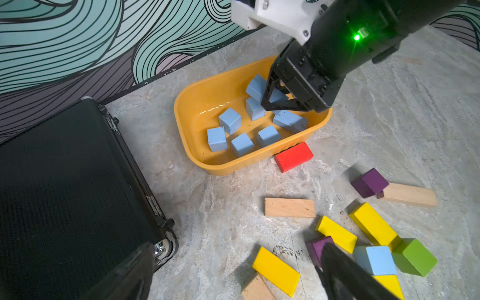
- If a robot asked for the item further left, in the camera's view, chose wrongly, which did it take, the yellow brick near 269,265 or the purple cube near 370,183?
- The purple cube
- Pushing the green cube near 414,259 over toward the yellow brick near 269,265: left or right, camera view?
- Left
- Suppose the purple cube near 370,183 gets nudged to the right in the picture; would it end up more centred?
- No
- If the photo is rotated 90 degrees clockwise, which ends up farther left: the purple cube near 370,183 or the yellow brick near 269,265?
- The yellow brick
